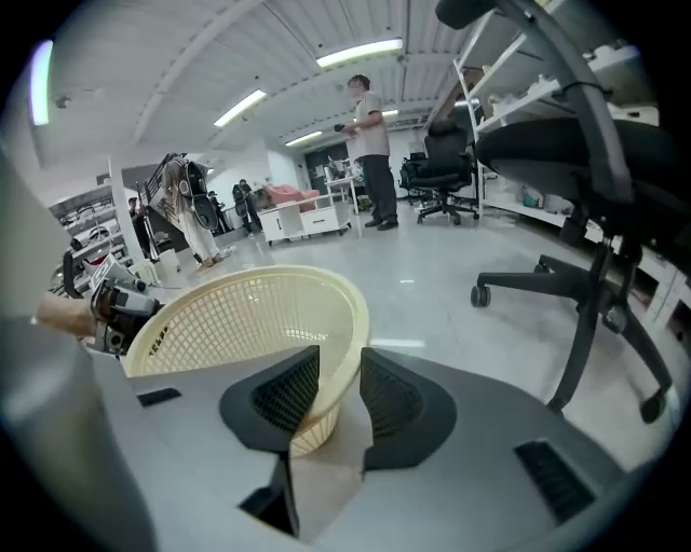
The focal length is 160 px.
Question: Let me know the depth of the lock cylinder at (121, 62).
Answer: Not in view

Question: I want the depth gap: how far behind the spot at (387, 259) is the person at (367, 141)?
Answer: Approximately 0.36 m

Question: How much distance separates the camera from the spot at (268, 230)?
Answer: Approximately 1.84 m

